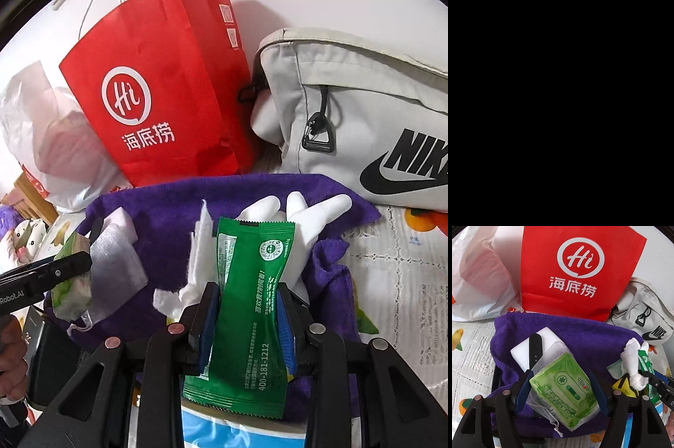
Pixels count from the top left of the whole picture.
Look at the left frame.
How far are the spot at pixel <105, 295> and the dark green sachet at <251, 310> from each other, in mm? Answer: 184 mm
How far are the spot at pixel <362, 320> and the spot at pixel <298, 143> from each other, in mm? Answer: 174 mm
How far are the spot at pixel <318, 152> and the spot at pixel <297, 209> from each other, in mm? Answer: 67 mm
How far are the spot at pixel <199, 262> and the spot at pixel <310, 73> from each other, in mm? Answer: 185 mm
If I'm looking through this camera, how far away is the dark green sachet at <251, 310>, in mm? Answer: 111 mm
